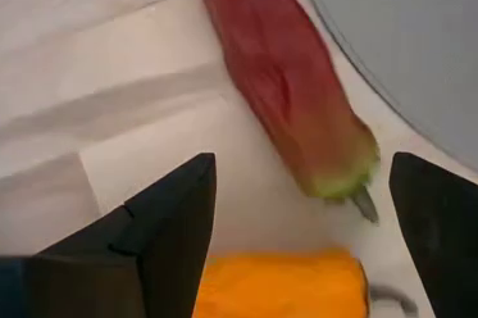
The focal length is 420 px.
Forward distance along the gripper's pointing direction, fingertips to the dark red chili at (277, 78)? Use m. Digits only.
0.045
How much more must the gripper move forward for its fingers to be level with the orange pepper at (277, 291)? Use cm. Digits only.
1.9
